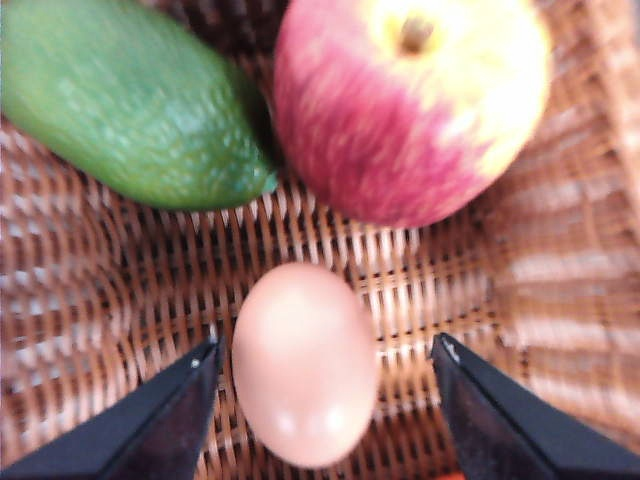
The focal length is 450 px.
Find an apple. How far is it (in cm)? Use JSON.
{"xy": [410, 100], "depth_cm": 9.6}
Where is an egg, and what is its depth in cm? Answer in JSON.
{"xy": [303, 347], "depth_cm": 12.5}
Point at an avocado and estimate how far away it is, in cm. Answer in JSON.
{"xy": [127, 97], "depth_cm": 11.2}
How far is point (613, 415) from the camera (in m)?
0.132
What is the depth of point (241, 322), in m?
0.135
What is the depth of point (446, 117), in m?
0.097
